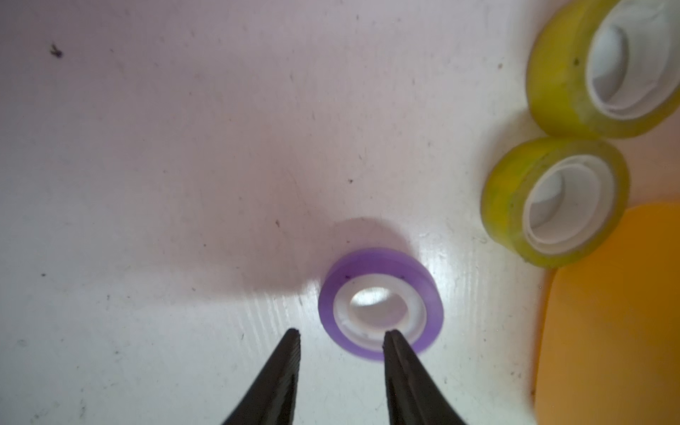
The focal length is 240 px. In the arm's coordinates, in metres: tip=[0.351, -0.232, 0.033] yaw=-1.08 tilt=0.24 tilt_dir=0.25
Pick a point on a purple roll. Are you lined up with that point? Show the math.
Purple roll: pixel (374, 269)
Where the gripper would land: (338, 321)
Gap right in the picture ~ 0.015 m
Gap up in the picture ~ 0.025 m
Picture right, in the arm's axes = (cos(yaw), sin(yaw)) = (cos(-1.08), sin(-1.08)) = (0.471, -0.882)
Picture up, in the arm's axes = (-sin(yaw), cos(yaw)) = (0.882, 0.471)
Move = gap right * picture right + gap up * picture up = 0.015 * (0.471, -0.882) + 0.025 * (0.882, 0.471) = (0.029, -0.001) m
Target = tip + move = (0.351, -0.232) + (0.029, -0.001) = (0.380, -0.233) m
Distance to move = sqrt(0.029**2 + (-0.001)**2) = 0.029 m
Lined up (within 0.02 m)? 0.029 >= 0.02, so no
